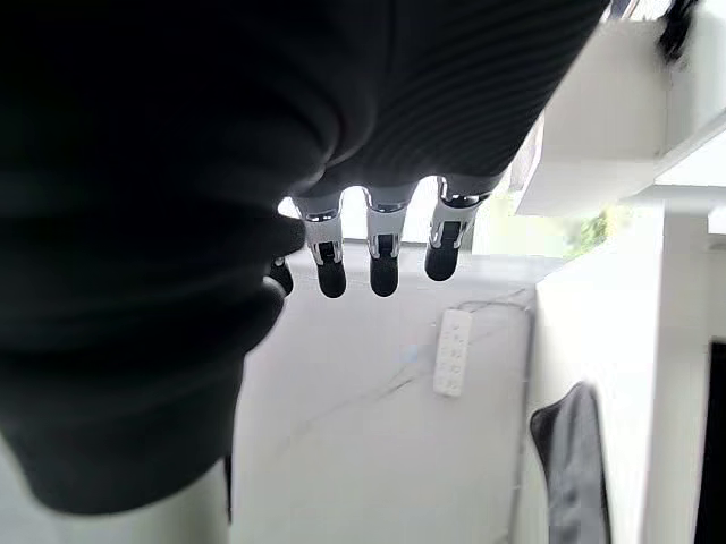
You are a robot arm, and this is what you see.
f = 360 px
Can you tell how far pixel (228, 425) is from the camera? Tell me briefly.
Around 72 millimetres.
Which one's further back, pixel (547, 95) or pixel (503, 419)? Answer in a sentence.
Pixel (503, 419) sits farther back.
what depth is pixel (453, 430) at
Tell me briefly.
Roughly 777 millimetres.
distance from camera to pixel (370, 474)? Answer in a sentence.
It's 778 millimetres away.
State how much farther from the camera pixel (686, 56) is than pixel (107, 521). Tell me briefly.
322 millimetres behind.
